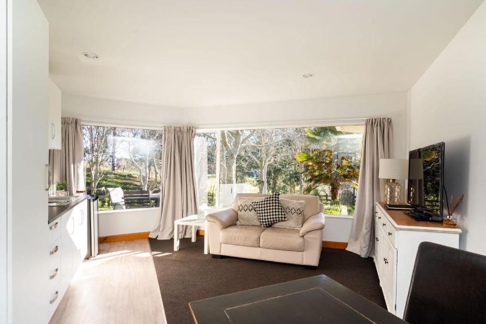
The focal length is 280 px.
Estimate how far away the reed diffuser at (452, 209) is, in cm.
218.6
